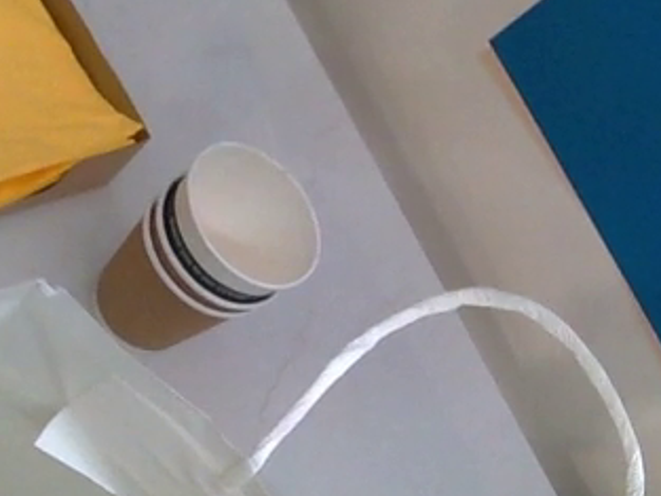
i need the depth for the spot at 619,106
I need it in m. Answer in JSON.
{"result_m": 0.717}
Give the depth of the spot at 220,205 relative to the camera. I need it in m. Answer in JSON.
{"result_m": 0.442}
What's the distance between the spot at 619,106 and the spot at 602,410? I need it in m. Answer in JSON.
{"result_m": 0.277}
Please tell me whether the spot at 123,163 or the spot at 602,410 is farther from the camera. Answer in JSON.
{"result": "spot at 602,410"}
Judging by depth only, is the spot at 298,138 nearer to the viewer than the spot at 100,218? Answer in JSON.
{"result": false}
